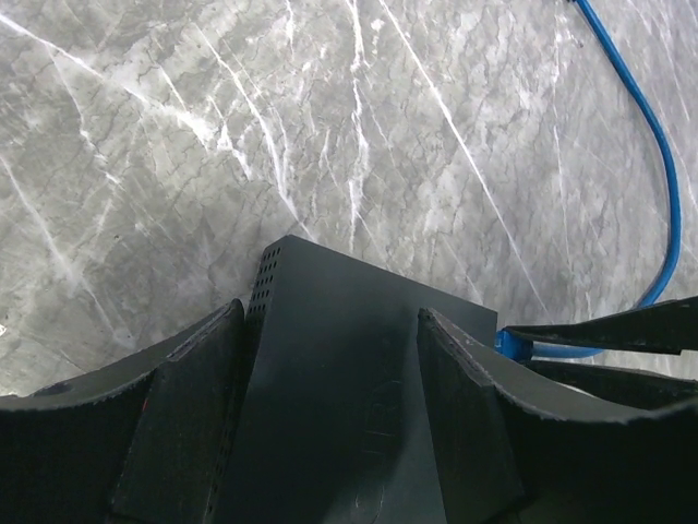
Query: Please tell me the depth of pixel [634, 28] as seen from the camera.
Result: The estimated depth of pixel [634, 28] from the camera is 34.7 centimetres.
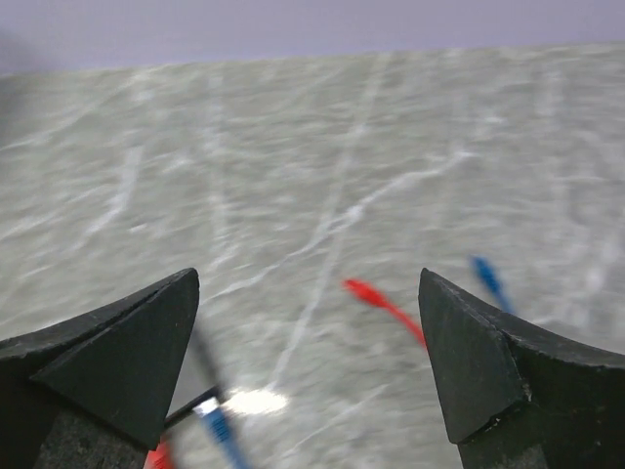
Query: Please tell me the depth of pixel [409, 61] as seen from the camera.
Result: The estimated depth of pixel [409, 61] from the camera is 51.5 centimetres.
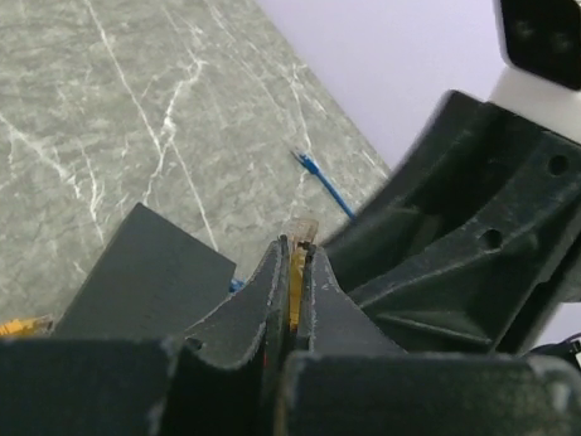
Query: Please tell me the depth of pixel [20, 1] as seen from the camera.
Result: The estimated depth of pixel [20, 1] from the camera is 48.3 centimetres.
